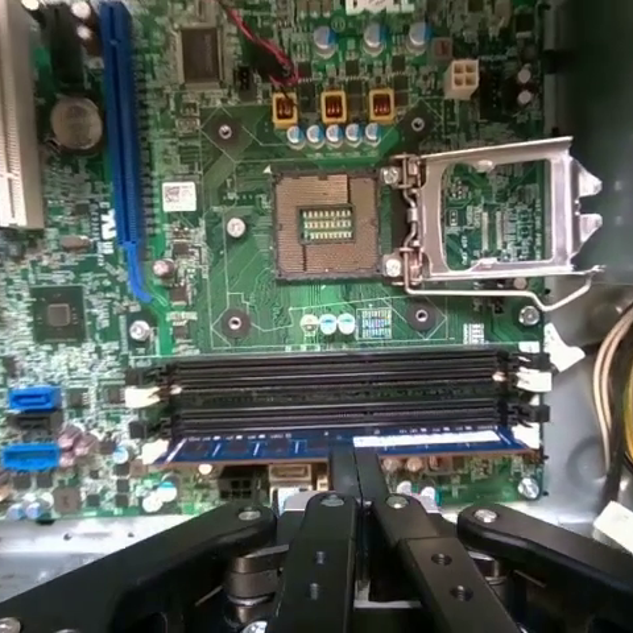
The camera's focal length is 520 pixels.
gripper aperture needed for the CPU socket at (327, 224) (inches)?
It measures about 1.6 in.

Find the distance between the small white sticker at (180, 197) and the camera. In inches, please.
Around 8.1 in.

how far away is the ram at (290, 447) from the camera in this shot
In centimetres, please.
Around 19.7 cm.

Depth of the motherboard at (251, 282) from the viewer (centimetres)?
Looks like 20.9 cm.

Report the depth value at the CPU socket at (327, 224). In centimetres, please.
The depth is 20.6 cm.

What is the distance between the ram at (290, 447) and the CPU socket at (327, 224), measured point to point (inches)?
roughly 3.4 in

